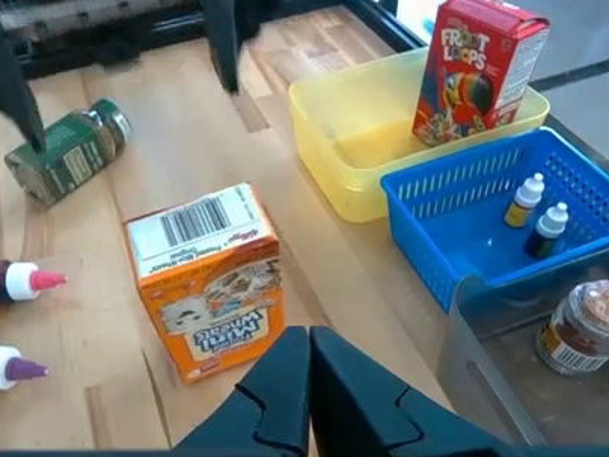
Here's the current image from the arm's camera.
Q: Compute the depth of the orange box in camera coordinates.
A. 25.4 centimetres
B. 37.7 centimetres
C. 17.1 centimetres
A: A.
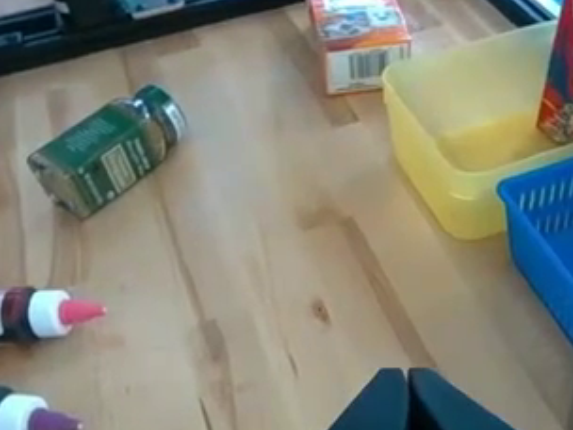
Q: Compute the depth of the green spice jar in camera coordinates.
A. 20.4 centimetres
B. 9.7 centimetres
C. 42.6 centimetres
A: C.
